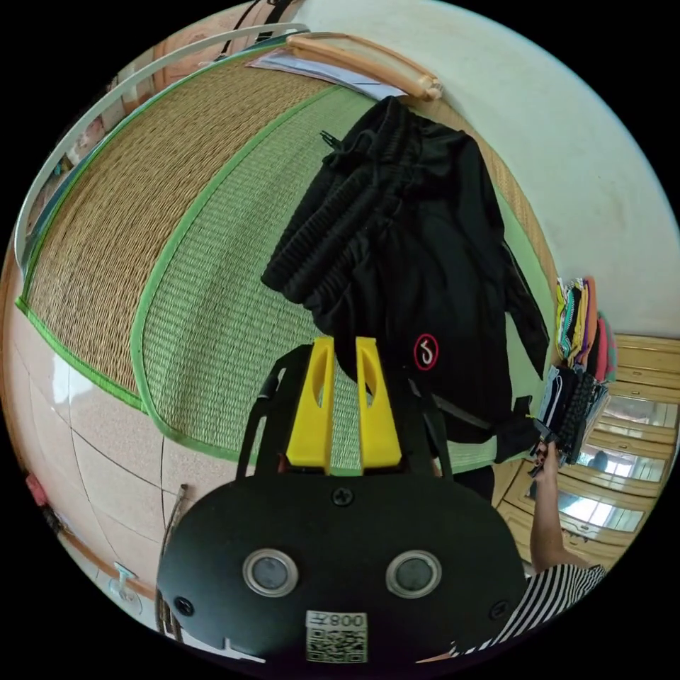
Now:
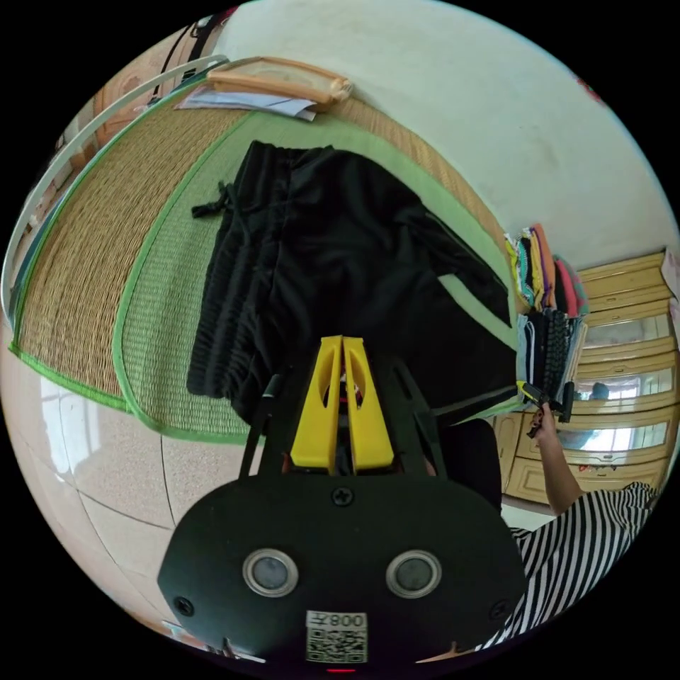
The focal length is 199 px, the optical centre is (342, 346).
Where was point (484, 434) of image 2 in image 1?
[488, 481]
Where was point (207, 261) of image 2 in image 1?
[265, 253]
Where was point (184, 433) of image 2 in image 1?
[205, 447]
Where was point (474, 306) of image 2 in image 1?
[519, 353]
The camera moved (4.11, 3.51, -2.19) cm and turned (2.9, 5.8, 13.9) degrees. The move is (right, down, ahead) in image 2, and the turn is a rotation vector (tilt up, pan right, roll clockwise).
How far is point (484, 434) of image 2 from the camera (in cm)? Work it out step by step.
In image 1: (488, 481)
Lens distortion: too large to triangulate
Depth ~ 33.6 cm
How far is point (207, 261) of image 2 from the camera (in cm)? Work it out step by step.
In image 1: (265, 253)
Lens distortion: too large to triangulate
Depth ~ 15.6 cm
